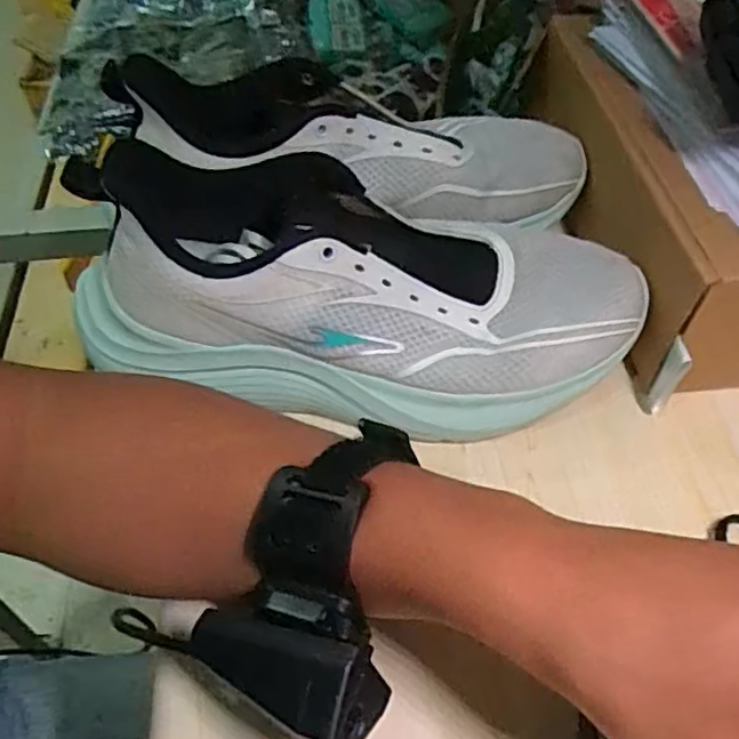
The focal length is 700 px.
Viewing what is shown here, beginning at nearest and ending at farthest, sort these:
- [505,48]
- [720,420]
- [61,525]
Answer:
[61,525]
[720,420]
[505,48]

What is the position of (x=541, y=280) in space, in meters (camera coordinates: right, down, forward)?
(0.088, -0.045, 0.352)

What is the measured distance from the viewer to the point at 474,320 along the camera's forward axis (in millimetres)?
342

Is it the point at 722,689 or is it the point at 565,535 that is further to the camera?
the point at 565,535

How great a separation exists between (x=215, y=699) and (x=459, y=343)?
188mm

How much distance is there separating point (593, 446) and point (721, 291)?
9.7cm

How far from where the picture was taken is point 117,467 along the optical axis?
0.862 ft

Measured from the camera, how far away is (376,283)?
32.2 cm

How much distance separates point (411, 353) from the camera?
0.330 metres

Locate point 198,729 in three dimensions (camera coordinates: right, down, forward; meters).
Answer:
(-0.066, 0.138, 0.267)

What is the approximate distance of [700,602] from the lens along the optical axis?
190mm

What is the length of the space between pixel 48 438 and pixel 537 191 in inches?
11.46

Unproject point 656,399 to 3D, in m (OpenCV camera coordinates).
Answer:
(0.149, 0.015, 0.361)

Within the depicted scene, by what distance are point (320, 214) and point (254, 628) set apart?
0.628ft

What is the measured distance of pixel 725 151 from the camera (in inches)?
13.81

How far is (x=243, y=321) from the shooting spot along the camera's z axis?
1.031 ft

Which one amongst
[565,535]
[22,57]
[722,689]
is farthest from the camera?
[22,57]

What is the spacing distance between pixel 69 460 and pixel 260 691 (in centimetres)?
11.3

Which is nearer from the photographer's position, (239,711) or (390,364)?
(239,711)

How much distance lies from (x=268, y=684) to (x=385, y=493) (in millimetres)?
74

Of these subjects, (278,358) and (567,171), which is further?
(567,171)

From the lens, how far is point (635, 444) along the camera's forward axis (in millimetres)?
360

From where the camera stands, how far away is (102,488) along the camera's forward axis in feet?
0.865
